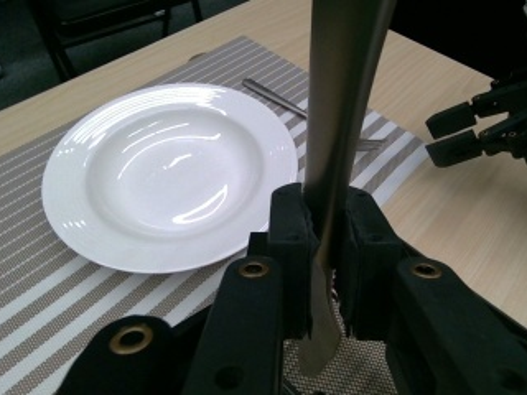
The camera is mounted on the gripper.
From this photo, how wide is the white plate in centimetres?
20.6 cm
which is nearer, the white plate or the striped placemat
The striped placemat
Report the point-to-point distance between the white plate at pixel (170, 165) and the striped placemat at pixel (32, 300). (Unit: centimetres)
15.3 cm
